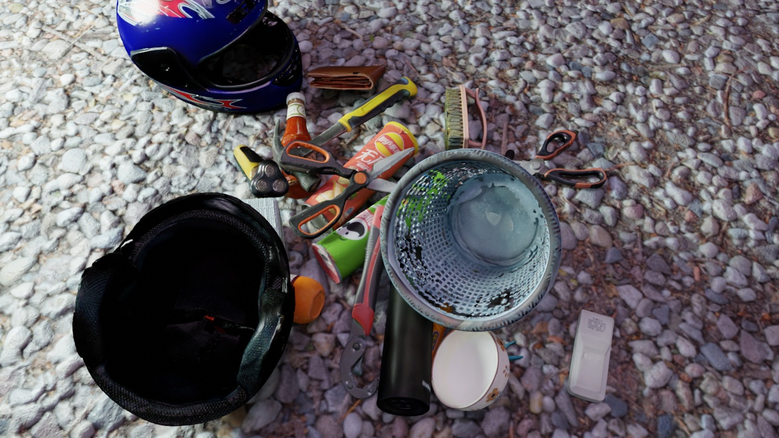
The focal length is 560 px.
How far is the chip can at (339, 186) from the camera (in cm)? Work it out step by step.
Opposite edges: (302, 236), (410, 132)
Physical size parallel to the image plane ≈ 24.4 cm
Apparent size = √((410 − 302)² + (236 − 132)²) = 150 px
Distance from the camera = focal length × physical size / apparent size = 560 × 24.4 / 150 = 91.1 cm
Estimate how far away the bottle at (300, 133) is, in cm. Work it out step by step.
Opposite edges: (290, 93), (304, 197)
Physical size parallel to the image plane ≈ 18.0 cm
Apparent size = √((304 − 290)² + (197 − 93)²) = 105 px
Distance from the camera = focal length × physical size / apparent size = 560 × 18.0 / 105 = 96.0 cm
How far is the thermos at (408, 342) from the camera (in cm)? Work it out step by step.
Opposite edges: (395, 288), (384, 412)
Physical size parallel to the image plane ≈ 17.1 cm
Apparent size = √((395 − 384)² + (412 − 288)²) = 124 px
Distance from the camera = focal length × physical size / apparent size = 560 × 17.1 / 124 = 77.2 cm
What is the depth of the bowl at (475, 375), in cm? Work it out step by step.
Opposite edges: (469, 331), (469, 411)
Physical size parallel to the image plane ≈ 10.6 cm
Apparent size = 411 − 331 = 80 px
Distance from the camera = focal length × physical size / apparent size = 560 × 10.6 / 80 = 74.2 cm
